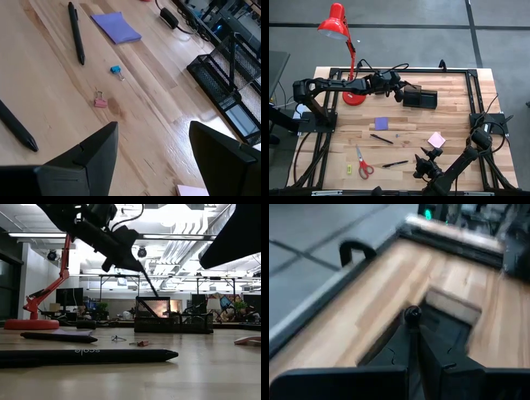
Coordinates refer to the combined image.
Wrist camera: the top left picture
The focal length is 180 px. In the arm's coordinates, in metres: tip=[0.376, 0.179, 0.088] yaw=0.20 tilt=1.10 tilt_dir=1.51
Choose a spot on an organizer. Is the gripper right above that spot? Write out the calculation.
Organizer: at (237, 95)
Going straight down, the gripper lands at: (106, 171)
Error right in the image ≈ 0.272 m
Error up in the image ≈ 0.193 m
Image right, in the arm's axes = (cos(yaw), sin(yaw)) = (cos(0.20), sin(0.20)) = (0.980, 0.199)
Image up, in the arm's axes = (-sin(yaw), cos(yaw)) = (-0.199, 0.980)
Move = error right · image right + error up · image up = 0.272 · (0.980, 0.199) + 0.193 · (-0.199, 0.980) = (0.228, 0.243) m
Target = tip + move = (0.376, 0.179) + (0.228, 0.243) = (0.604, 0.422) m
Distance to move = √(0.228² + 0.243²) = 0.333 m
Lined up (within 0.02 m)? 0.333 ≥ 0.02, so no
